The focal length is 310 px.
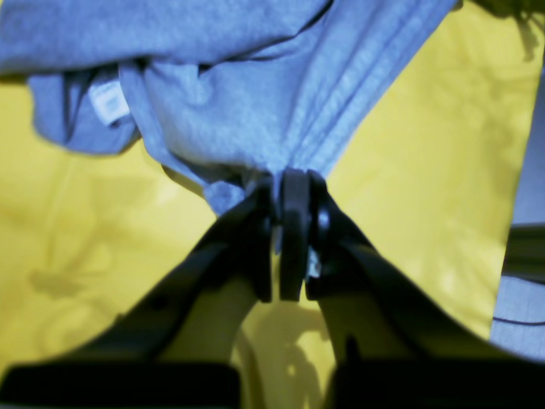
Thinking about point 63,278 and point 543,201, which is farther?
point 543,201

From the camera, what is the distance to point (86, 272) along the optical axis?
22.9 cm

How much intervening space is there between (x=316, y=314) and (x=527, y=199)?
4.352ft

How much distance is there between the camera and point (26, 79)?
0.246 meters

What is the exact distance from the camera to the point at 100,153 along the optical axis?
25.0cm

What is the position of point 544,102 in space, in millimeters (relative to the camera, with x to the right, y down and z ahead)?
(1111, -416, 1204)

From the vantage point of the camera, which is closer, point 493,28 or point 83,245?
point 83,245

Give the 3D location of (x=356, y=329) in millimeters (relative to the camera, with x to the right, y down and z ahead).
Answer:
(21, 31, 75)

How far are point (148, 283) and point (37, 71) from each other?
0.182 m

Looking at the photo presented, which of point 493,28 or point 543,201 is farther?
point 543,201

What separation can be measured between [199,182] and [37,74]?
151 mm

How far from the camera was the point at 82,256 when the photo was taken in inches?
9.06

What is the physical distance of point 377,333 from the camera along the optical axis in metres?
0.063

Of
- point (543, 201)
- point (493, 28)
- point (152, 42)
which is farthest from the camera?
point (543, 201)

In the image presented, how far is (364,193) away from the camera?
0.277 m

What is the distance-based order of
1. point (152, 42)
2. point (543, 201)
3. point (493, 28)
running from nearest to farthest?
point (152, 42) → point (493, 28) → point (543, 201)

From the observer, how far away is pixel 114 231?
23.9 cm

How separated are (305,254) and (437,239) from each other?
0.227 m

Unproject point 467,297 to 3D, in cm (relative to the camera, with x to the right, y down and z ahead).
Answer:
(17.8, 8.5, 27.3)

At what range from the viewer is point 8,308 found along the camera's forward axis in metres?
0.219

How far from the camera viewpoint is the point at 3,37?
23.0 cm

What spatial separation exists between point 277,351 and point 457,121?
27.5 cm

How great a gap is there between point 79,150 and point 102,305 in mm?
121
